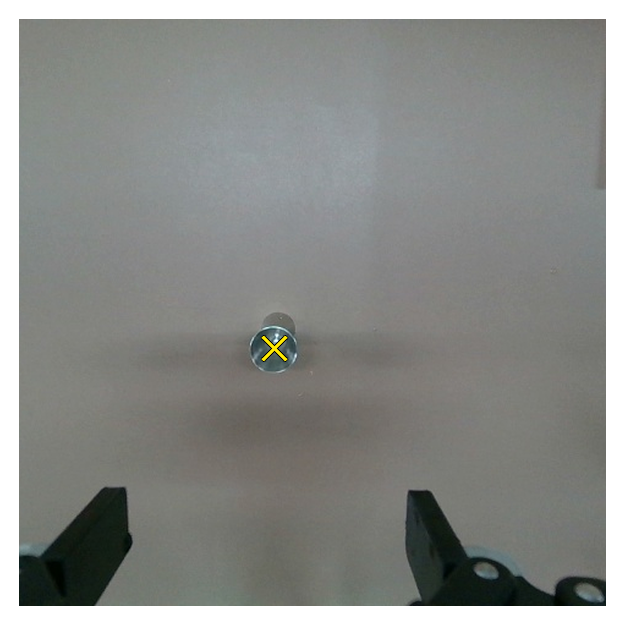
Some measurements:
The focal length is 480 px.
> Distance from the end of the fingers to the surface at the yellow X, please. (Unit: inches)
That's about 12.7 in.
